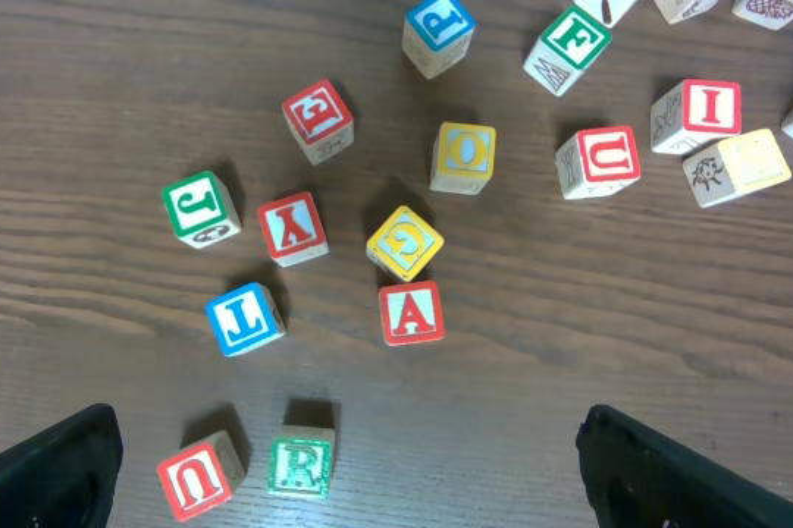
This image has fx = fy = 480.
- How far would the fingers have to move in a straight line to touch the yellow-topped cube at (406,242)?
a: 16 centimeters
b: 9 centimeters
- a
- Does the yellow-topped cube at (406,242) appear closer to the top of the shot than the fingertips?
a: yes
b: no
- a
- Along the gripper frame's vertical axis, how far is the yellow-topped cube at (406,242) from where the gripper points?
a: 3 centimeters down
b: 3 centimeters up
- a
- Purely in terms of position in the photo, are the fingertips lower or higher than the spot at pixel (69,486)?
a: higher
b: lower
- a
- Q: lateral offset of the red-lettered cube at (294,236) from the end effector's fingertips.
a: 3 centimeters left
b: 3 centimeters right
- a
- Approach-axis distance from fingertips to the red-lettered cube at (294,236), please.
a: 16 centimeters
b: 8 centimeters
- a
